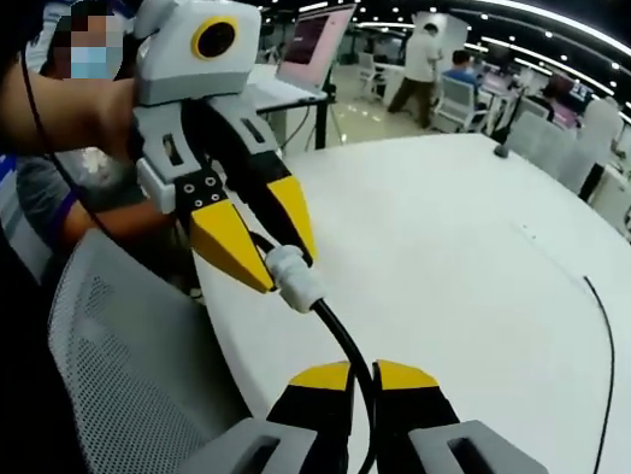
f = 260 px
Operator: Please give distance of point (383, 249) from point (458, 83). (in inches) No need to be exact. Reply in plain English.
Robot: roughly 105 inches
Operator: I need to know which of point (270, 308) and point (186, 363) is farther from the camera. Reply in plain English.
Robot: Point (270, 308) sits farther back.
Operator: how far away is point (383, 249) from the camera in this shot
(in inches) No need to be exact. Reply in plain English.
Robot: Its depth is about 15 inches.
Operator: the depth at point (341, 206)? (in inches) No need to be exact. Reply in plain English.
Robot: Roughly 18 inches.
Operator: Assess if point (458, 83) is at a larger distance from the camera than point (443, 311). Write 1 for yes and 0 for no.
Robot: 1
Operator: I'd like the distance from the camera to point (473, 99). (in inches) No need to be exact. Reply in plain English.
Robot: Looks like 78 inches.
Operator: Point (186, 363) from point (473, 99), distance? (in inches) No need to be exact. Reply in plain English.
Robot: Roughly 116 inches in a straight line.
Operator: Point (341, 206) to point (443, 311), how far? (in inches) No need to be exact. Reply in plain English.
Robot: My estimate is 10 inches.
